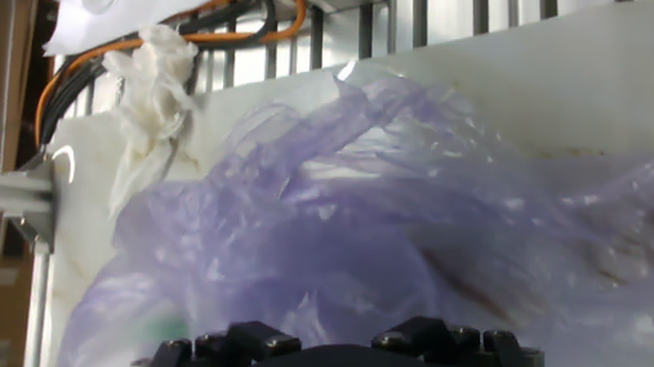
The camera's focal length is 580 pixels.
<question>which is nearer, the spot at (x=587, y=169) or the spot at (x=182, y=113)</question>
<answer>spot at (x=587, y=169)</answer>
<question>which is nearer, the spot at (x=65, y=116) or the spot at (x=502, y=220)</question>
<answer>spot at (x=502, y=220)</answer>
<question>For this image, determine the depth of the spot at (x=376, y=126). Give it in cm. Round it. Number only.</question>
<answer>33</answer>
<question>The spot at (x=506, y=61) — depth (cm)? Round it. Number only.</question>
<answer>33</answer>
